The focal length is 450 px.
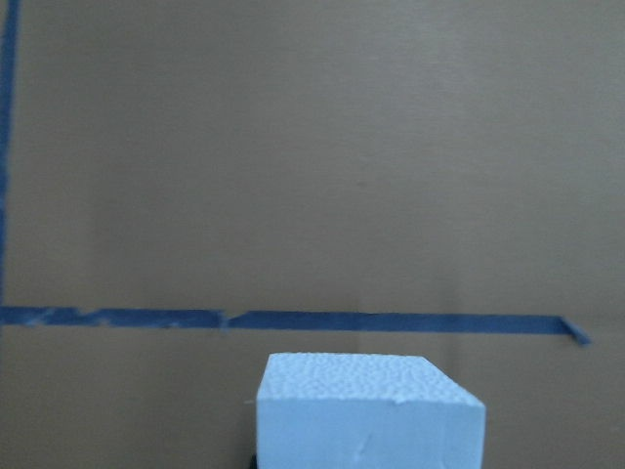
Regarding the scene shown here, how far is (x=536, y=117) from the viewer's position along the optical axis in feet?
0.82

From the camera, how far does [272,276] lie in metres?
0.24

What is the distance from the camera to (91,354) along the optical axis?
0.782 ft

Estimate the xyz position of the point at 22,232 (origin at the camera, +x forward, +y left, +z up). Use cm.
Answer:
(24.6, 15.9, 0.1)

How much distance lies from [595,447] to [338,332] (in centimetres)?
14.3

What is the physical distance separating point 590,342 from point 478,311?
0.197 ft

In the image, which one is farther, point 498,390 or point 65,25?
point 65,25

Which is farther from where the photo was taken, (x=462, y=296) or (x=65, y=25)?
(x=65, y=25)

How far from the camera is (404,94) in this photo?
25.2 cm

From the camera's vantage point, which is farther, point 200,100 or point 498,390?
point 200,100

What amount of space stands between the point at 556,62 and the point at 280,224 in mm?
179

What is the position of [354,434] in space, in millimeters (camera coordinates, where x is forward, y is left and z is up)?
(122, -11, -54)

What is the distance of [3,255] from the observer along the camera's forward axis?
24.5 centimetres

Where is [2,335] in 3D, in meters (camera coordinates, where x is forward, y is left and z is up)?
(0.240, 0.166, -0.055)

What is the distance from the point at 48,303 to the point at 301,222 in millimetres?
142

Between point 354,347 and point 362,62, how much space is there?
6.20 inches

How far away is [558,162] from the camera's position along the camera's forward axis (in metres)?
0.25

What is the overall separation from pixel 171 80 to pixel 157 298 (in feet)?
0.40

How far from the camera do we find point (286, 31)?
25.7cm

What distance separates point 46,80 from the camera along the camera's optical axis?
0.26 meters

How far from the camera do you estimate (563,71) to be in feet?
0.83
